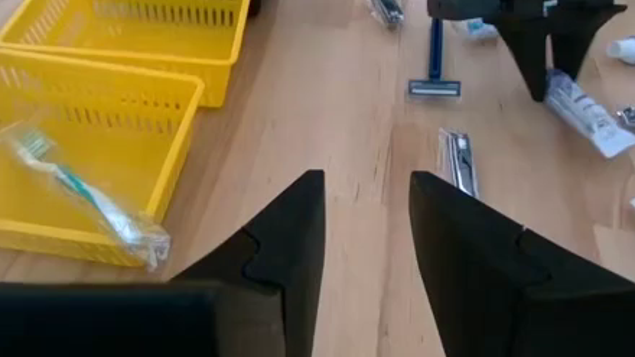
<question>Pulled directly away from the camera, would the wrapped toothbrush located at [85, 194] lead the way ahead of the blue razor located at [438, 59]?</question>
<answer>no</answer>
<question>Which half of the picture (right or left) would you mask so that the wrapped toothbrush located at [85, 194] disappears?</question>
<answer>left</answer>
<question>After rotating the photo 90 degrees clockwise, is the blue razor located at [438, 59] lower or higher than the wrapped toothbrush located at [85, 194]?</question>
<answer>lower</answer>
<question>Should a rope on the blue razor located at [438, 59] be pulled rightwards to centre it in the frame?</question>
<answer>no</answer>
